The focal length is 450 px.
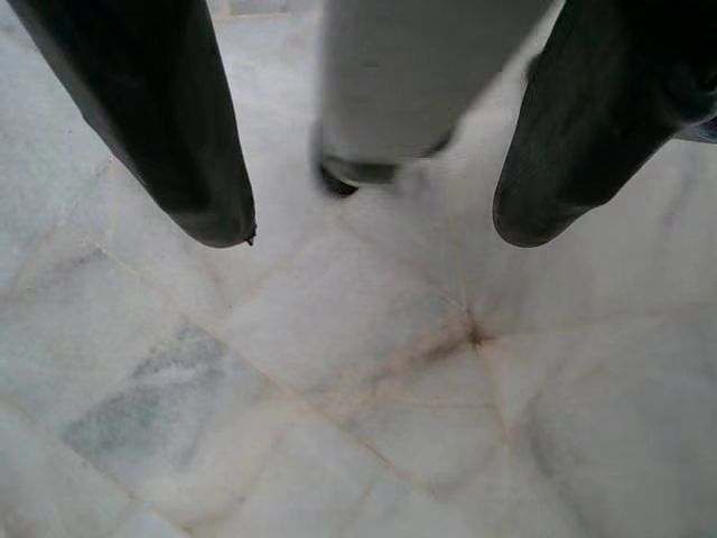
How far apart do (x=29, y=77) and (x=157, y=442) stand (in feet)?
1.709

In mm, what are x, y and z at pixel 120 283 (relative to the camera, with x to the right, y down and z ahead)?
(-334, 11, 612)

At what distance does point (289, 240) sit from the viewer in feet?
2.021

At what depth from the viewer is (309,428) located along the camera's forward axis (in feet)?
2.054

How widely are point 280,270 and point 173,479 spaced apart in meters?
0.332

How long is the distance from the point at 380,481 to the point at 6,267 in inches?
23.51

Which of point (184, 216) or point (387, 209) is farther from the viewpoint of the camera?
point (387, 209)

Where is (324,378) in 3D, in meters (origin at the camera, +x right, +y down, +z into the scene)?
(-0.053, 0.144, 0.624)

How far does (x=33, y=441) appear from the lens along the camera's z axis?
618 mm

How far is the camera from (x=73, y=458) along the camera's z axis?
0.619 metres

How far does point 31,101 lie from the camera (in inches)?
23.26

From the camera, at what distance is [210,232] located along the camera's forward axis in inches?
3.51

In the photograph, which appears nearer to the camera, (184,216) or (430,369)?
(184,216)

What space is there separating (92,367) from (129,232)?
0.639 ft

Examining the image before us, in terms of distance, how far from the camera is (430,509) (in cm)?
63.4

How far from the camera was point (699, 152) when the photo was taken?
635 mm

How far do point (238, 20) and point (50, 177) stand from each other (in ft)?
1.082

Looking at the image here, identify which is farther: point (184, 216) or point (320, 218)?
point (320, 218)

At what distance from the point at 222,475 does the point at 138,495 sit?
0.122 m

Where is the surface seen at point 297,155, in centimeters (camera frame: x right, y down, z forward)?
(-8.8, -16.4, 61.0)

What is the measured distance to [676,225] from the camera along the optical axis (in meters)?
0.638
